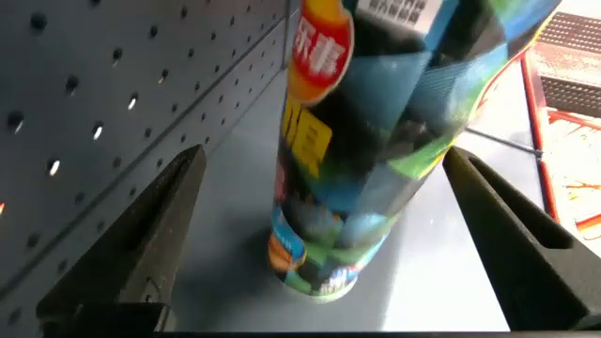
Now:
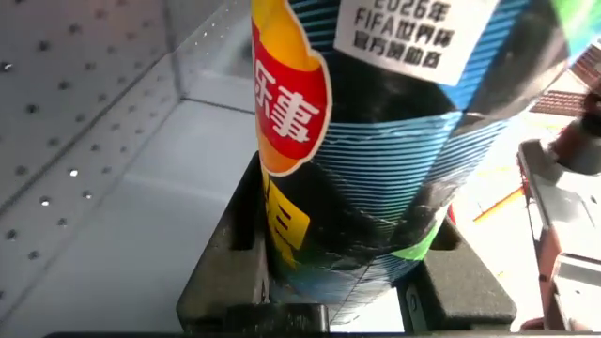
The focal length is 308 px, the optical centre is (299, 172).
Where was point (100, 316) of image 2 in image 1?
[219, 246]
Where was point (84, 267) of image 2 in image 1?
[206, 202]
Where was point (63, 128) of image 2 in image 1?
[205, 75]
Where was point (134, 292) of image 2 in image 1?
[247, 232]
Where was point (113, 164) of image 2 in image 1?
[229, 117]
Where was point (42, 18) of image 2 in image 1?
out of view
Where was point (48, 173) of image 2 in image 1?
[189, 113]
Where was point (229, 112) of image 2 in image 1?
hidden
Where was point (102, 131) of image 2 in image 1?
[228, 84]
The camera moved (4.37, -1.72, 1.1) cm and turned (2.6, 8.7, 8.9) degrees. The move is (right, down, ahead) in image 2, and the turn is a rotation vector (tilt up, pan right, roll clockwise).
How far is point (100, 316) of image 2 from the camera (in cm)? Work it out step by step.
In image 1: (219, 246)
Lens distortion: small
Without the rotation = (219, 246) rotated by (-2.6, -8.7, -8.9) degrees = (180, 281)
Parallax in x = 180 - 100 = 80 px
Pixels from centre = 180 - 299 = -119 px
Depth = (focal length * move right - pixels from centre * move ahead) / parallax = (308 * 4.37 - (-119) * 1.1) / 80 = (1345.96 - (-130.9)) / 80 = 1476.86 / 80 = 18.5 cm
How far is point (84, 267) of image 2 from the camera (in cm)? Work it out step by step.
In image 1: (206, 202)
Lens distortion: small
Without the rotation = (206, 202) rotated by (-2.6, -8.7, -8.9) degrees = (159, 237)
Parallax in x = 159 - 84 = 75 px
Pixels from centre = 159 - 299 = -140 px
Depth = (focal length * move right - pixels from centre * move ahead) / parallax = (308 * 4.37 - (-140) * 1.1) / 75 = (1345.96 - (-154)) / 75 = 1499.96 / 75 = 20.0 cm
